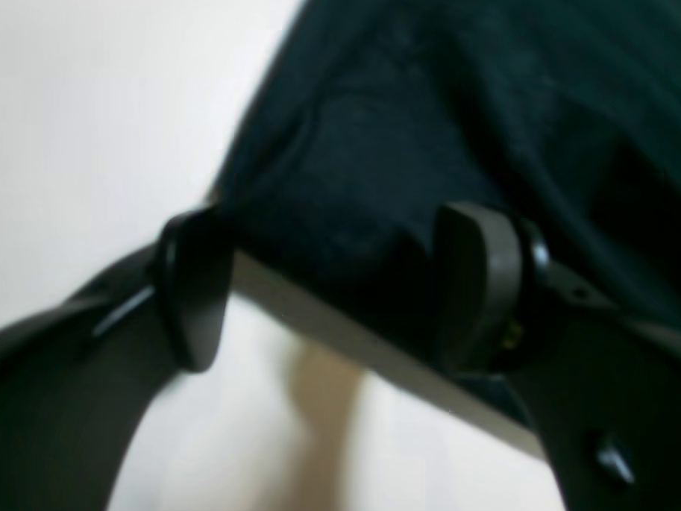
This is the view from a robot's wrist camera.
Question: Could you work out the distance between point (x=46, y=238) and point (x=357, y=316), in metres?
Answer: Just about 0.087m.

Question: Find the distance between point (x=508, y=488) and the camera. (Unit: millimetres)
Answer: Roughly 149mm.

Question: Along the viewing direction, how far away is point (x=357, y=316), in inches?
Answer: Roughly 4.8in.

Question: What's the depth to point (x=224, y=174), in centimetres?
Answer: Roughly 11.7cm.

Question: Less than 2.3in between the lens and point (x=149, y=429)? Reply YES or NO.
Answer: NO.

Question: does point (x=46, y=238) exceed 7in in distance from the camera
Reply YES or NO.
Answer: NO.

